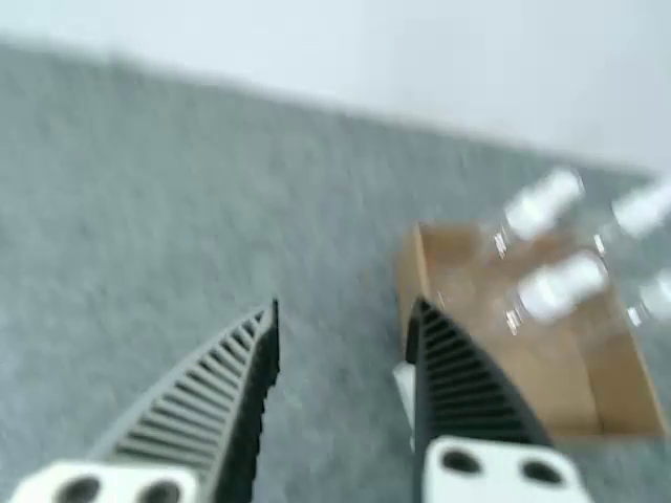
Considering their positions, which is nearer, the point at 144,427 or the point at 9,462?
the point at 144,427

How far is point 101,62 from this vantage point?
0.45 m

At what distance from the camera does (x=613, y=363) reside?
355 millimetres

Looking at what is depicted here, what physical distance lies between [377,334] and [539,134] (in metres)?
0.29

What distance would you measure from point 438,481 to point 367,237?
12.96 inches

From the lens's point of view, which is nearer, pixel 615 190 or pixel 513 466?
pixel 513 466

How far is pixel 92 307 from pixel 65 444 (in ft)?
0.31

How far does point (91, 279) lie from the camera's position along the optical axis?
34.9 centimetres

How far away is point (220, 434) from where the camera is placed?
0.08m

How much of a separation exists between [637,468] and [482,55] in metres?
0.35

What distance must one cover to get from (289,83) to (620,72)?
0.30 meters

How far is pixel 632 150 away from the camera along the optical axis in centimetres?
48.3

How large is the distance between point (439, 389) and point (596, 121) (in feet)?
1.53

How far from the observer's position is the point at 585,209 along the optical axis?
1.503 ft

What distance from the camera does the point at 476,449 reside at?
79 mm

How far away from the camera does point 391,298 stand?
373mm

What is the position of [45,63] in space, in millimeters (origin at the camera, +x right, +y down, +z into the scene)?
(-269, -178, 439)

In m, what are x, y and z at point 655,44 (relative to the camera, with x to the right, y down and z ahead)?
(0.265, -0.174, 0.388)

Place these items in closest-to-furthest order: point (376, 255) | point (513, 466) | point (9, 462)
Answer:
point (513, 466)
point (9, 462)
point (376, 255)

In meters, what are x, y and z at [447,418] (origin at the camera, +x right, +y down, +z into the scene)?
(0.021, 0.031, 0.090)

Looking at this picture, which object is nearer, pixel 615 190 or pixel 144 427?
pixel 144 427

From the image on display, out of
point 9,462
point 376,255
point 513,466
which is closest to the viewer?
point 513,466

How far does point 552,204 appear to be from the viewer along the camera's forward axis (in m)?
0.28
